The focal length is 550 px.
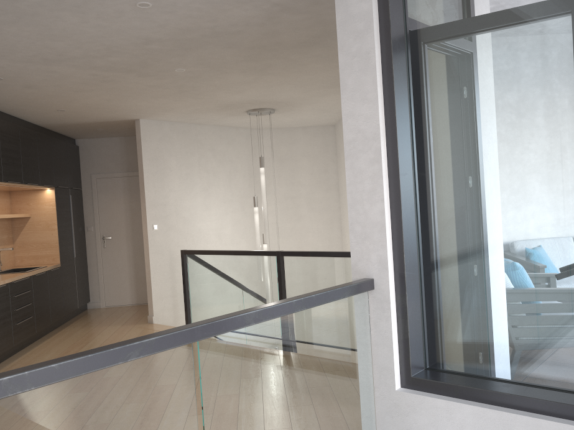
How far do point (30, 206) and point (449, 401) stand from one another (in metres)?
6.75

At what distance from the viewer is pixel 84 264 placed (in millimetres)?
8650

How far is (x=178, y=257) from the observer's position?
25.0 ft

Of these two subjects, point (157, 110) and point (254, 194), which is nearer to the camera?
point (157, 110)

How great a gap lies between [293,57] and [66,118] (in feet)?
11.8

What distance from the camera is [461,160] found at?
7.79ft

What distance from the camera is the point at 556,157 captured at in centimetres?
212

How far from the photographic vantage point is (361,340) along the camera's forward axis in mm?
2454

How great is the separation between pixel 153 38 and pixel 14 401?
312cm

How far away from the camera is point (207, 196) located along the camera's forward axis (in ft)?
26.4

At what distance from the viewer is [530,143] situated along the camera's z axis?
218 centimetres

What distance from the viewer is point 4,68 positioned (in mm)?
4469

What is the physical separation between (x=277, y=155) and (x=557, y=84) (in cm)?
697

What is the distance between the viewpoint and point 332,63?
4.94 m

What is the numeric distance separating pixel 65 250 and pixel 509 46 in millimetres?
6998

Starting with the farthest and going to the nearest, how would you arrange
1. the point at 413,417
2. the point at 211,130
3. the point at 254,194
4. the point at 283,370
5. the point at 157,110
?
1. the point at 254,194
2. the point at 211,130
3. the point at 157,110
4. the point at 413,417
5. the point at 283,370

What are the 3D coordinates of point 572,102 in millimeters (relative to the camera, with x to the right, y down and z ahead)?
(1078, -426, 2075)

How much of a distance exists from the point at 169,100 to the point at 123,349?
5.00 meters

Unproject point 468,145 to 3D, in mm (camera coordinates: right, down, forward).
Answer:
(776, -299, 2351)

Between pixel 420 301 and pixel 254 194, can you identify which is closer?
pixel 420 301

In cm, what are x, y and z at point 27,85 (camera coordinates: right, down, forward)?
(-237, -119, 507)

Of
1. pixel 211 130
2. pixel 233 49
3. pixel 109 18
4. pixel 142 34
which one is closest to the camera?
pixel 109 18

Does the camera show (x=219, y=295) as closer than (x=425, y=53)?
No
